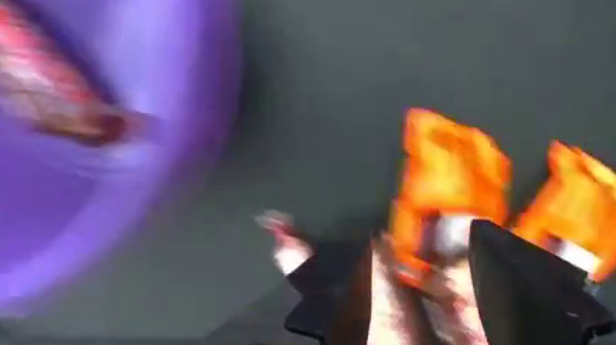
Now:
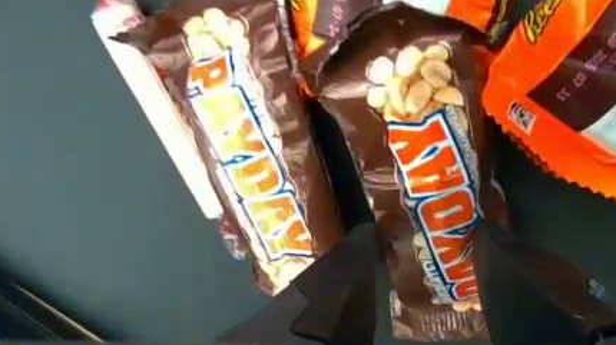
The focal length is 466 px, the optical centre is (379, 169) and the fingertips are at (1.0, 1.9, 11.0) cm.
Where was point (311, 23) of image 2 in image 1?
[416, 252]
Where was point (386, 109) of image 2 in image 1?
[455, 290]
